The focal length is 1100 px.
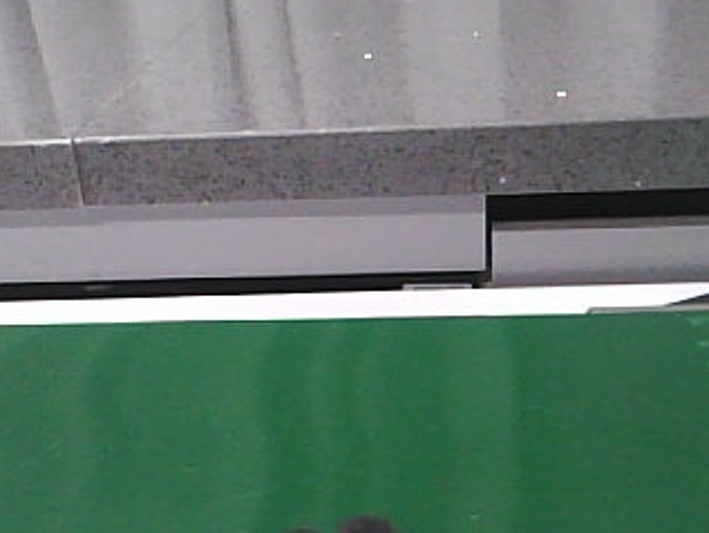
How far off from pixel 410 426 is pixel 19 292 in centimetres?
35.8

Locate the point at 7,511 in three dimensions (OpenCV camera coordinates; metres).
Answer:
(-0.104, 0.073, 0.326)

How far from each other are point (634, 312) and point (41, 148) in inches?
13.03

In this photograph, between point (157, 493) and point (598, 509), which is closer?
point (598, 509)

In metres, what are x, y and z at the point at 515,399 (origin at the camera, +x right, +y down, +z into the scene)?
(0.054, 0.044, 0.368)

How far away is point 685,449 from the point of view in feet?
1.101

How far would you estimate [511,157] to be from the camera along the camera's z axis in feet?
1.872

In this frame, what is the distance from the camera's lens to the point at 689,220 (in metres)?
0.597

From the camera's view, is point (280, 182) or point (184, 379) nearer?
point (184, 379)

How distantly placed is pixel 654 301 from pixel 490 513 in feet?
1.008

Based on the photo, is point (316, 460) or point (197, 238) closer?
point (316, 460)

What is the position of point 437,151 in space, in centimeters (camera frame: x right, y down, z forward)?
(4.3, -5.9, 57.2)

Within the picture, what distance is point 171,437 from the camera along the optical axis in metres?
0.358

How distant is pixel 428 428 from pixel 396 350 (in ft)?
0.180

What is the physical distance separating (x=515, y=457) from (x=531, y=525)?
0.113 ft

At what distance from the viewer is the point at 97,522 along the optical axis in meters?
0.318

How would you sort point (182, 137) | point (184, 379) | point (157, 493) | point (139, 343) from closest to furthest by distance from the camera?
point (157, 493), point (184, 379), point (139, 343), point (182, 137)

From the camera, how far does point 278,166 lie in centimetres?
58.3

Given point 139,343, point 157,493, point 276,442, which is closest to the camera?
point 157,493

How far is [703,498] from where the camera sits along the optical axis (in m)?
0.312

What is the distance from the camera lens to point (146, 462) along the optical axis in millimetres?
347

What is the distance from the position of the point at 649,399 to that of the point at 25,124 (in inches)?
16.03

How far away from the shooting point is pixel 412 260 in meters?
0.615
